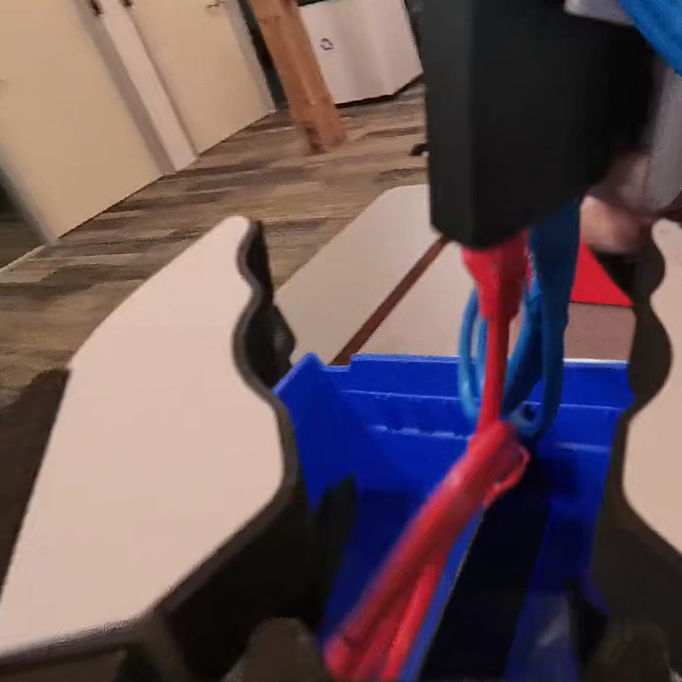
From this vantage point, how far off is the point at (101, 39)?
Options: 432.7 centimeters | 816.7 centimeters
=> 432.7 centimeters
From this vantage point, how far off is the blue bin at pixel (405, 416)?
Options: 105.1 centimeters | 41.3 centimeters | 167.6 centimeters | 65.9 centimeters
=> 41.3 centimeters
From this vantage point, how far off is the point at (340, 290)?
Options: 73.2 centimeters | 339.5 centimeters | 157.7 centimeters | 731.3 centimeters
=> 73.2 centimeters
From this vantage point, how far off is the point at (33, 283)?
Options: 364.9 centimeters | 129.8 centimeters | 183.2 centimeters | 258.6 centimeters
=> 364.9 centimeters
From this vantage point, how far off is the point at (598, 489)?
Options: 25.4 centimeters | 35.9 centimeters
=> 35.9 centimeters
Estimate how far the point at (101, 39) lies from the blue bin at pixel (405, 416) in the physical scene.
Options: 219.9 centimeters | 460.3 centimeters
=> 460.3 centimeters
